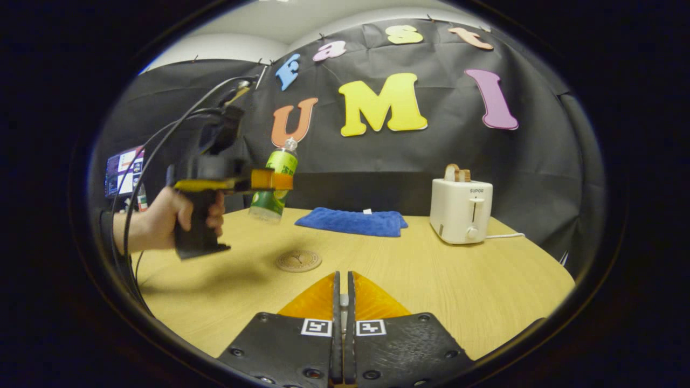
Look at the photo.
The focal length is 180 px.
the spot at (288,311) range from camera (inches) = 3.0
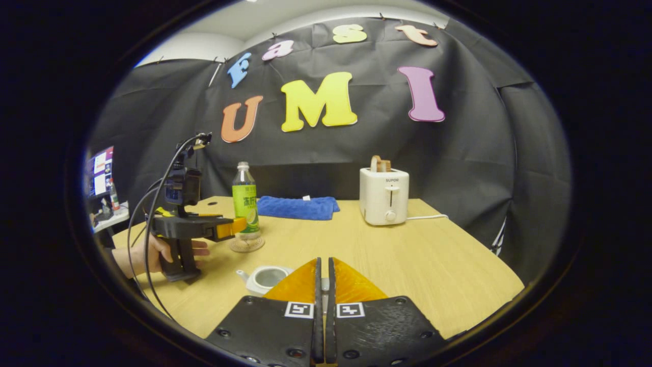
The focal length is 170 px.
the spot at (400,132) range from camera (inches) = 21.8
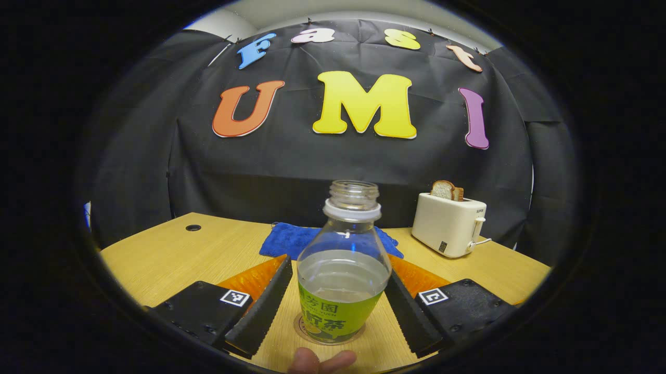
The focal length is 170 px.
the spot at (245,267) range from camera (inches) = 9.4
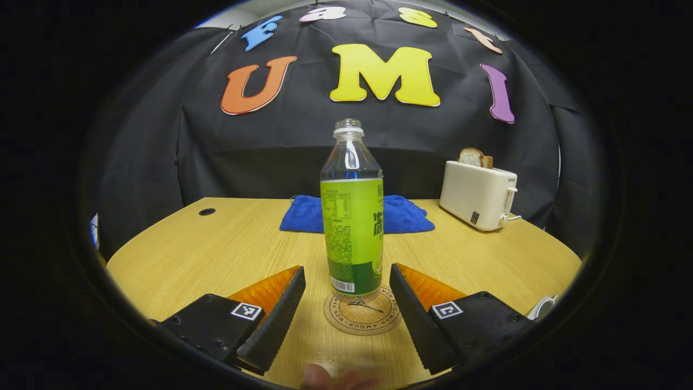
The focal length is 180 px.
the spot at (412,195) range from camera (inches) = 19.3
